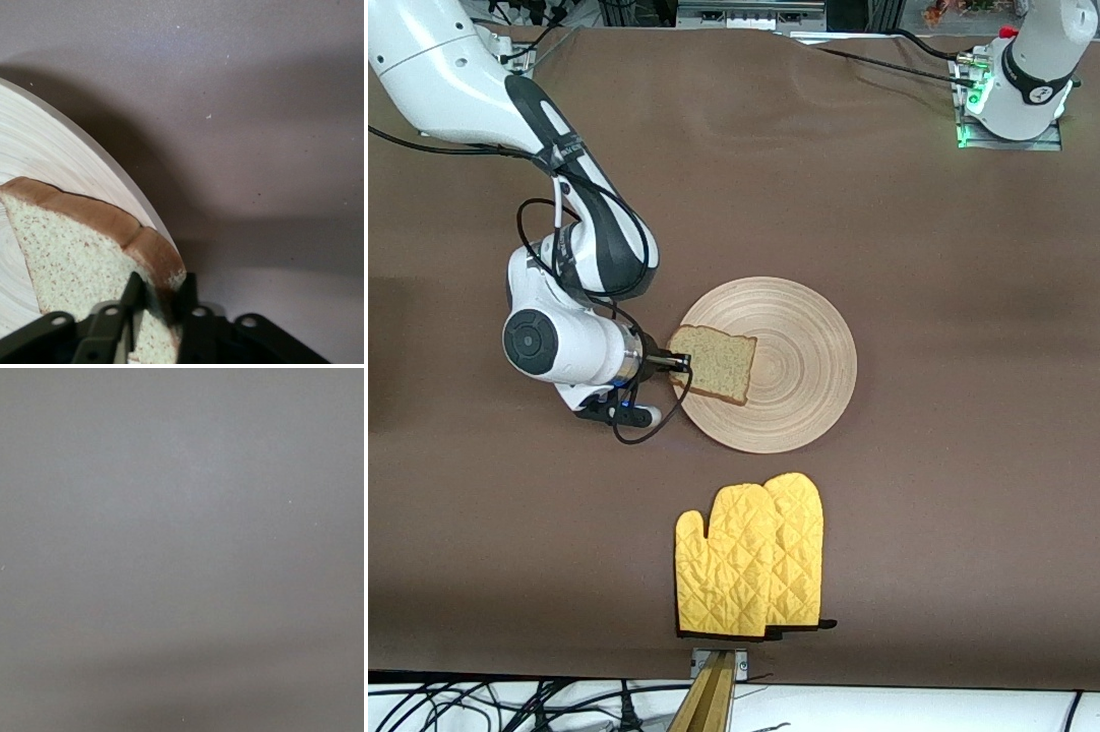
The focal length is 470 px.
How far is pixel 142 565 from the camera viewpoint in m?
0.550

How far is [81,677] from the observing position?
1.812 ft

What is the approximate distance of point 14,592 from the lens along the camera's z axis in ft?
1.813

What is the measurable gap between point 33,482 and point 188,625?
24.3cm

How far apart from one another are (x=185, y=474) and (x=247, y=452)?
7.5 centimetres

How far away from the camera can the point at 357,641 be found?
1.795 ft

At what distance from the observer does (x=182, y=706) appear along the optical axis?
55.1 cm

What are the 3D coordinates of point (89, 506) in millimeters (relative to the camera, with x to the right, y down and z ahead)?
(-107, -49, 550)

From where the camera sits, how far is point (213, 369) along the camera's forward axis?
54.6 cm

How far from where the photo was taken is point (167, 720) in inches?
21.69

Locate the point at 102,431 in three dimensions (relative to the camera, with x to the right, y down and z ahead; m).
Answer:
(-0.090, -0.133, 0.549)

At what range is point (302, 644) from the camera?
548mm

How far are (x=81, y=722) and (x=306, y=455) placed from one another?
41.3cm

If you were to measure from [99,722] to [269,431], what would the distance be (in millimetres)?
397

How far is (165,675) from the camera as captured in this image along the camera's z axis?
1.806ft

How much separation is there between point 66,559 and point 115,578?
6.0cm

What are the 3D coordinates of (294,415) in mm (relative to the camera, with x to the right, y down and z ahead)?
(128, -152, 545)

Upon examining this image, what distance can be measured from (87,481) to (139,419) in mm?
92
